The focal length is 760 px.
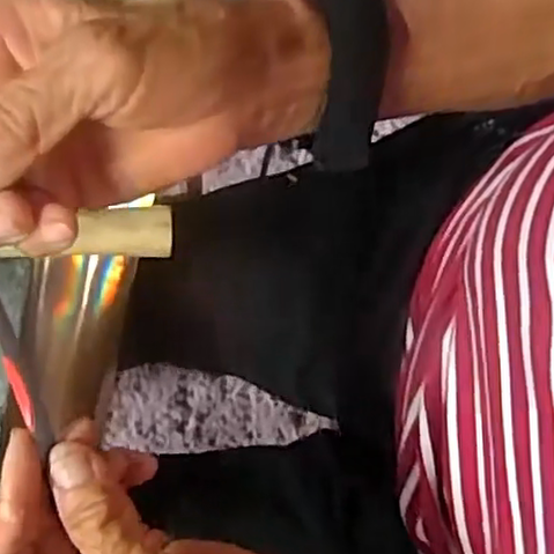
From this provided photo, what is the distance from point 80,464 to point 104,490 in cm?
1.2

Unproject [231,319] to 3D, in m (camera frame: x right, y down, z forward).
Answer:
(-0.031, 0.029, 0.499)

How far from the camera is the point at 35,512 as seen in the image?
0.721ft

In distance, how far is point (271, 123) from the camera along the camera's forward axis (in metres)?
0.261

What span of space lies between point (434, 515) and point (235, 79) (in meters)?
0.200

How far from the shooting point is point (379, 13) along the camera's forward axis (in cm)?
27.4

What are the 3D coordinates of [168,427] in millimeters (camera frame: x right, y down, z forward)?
(-135, 188, 919)

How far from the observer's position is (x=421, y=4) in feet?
0.926

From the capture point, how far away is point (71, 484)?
0.746 feet

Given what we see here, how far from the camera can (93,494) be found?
22.5cm

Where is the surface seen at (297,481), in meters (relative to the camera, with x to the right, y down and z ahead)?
(0.012, 0.124, 0.451)

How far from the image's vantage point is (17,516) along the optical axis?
0.216 m

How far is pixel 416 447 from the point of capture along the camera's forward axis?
34.2 centimetres

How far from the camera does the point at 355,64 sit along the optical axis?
0.276 meters
